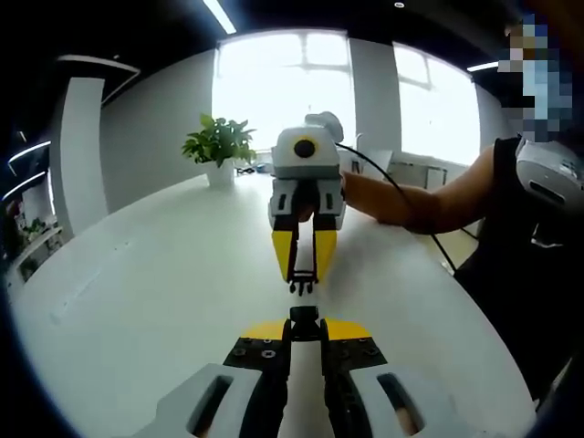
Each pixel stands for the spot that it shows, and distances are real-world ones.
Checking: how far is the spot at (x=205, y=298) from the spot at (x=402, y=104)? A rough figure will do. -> That's roughly 268 centimetres.
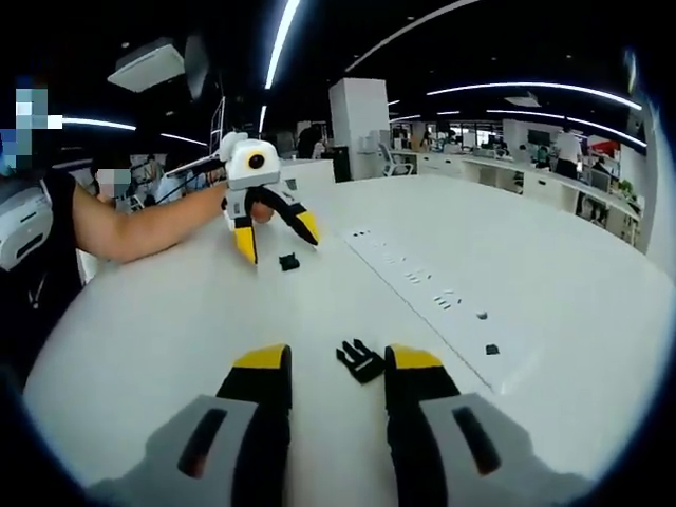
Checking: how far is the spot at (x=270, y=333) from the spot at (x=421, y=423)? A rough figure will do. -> That's roughly 13 centimetres.
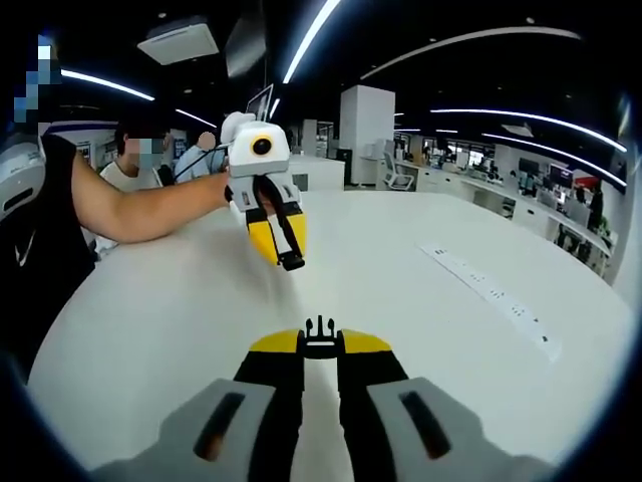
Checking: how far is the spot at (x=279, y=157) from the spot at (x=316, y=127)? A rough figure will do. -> That's roughly 579 centimetres.
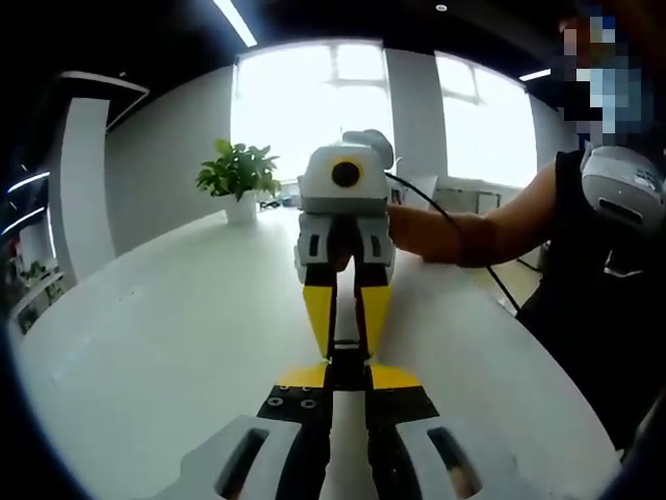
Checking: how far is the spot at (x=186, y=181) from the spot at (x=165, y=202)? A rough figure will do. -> That's roughly 42 centimetres.
